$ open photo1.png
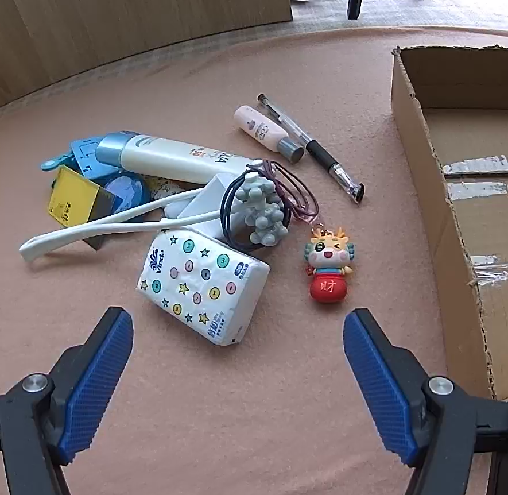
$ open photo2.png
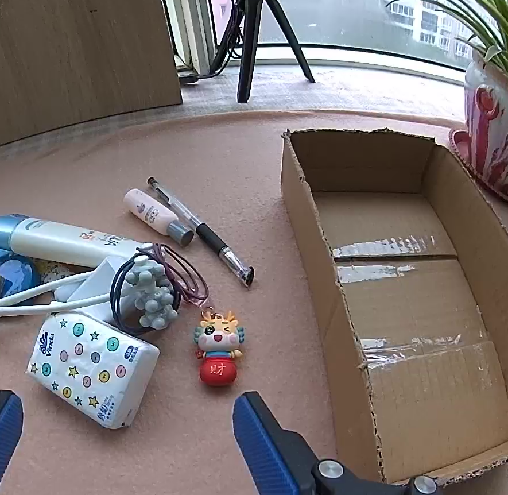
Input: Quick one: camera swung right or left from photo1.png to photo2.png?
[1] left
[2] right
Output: 2
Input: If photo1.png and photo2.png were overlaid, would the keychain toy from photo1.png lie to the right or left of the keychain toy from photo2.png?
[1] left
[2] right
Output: 2
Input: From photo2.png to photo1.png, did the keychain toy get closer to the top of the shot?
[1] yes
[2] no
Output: 1
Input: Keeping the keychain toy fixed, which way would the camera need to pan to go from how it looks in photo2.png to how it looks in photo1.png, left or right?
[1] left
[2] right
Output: 1
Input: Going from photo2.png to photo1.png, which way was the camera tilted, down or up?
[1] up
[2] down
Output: 2
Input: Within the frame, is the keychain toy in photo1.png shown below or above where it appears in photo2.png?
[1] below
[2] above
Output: 2
